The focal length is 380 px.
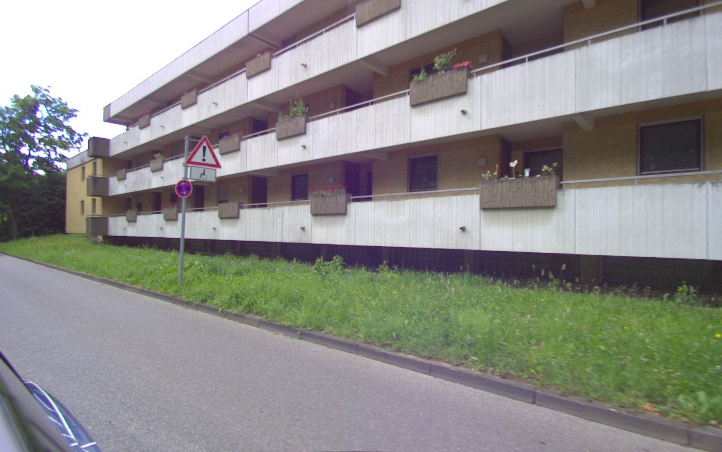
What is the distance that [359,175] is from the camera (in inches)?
575

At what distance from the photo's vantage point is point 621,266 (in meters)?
8.29

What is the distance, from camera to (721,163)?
23.3 ft

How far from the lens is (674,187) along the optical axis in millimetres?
6389

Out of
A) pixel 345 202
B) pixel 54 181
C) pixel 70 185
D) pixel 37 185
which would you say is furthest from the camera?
pixel 37 185

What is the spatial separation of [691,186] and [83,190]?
37.2m

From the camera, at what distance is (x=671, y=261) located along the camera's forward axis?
25.2 feet

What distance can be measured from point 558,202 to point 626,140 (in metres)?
2.24

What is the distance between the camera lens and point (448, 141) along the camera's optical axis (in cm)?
1087

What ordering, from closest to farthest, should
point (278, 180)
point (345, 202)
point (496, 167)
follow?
point (496, 167) < point (345, 202) < point (278, 180)

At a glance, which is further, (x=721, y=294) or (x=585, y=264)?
(x=585, y=264)

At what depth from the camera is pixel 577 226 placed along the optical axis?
7.34 meters

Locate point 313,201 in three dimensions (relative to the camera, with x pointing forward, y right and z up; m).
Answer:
(12.27, -1.36, 0.74)

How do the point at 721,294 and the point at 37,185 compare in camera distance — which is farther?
the point at 37,185

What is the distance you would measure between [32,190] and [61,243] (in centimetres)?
1735

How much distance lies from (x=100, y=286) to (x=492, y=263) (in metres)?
10.7

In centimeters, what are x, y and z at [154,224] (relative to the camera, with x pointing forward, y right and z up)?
(2113, -1133, -1)

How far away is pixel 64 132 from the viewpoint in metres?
40.4

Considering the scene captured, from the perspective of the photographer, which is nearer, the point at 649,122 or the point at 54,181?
the point at 649,122

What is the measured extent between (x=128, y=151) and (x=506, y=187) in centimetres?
2643

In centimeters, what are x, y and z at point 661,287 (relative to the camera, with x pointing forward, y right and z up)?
(773, 630, -125)

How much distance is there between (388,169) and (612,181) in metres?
6.14

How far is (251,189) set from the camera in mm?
17916
